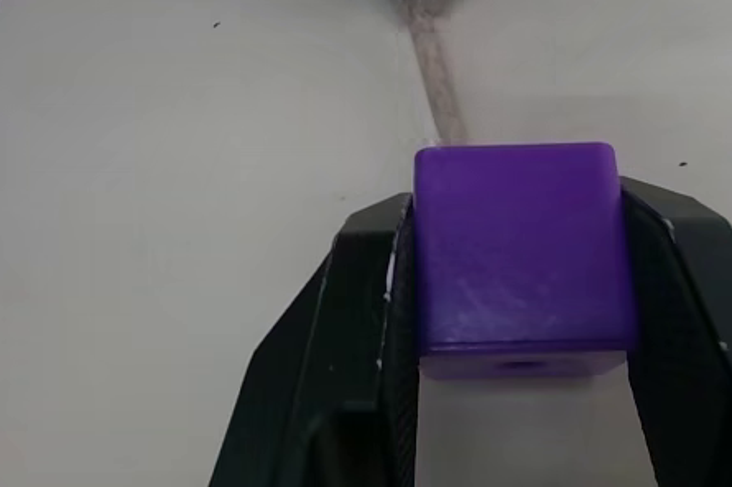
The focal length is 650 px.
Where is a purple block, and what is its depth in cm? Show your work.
Location: (520, 249)
Edge pixels: (417, 253), (625, 246)
Span in pixels = sqrt((625 - 417)^2 + (253 - 246)^2) = 208 px
Real span ≈ 2.7 cm
Depth = focal length * real span / span in pixels = 650 * 2.7 / 208 = 8.4 cm
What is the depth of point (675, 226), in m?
0.07
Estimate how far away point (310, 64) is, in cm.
13.1
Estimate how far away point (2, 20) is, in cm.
14.3
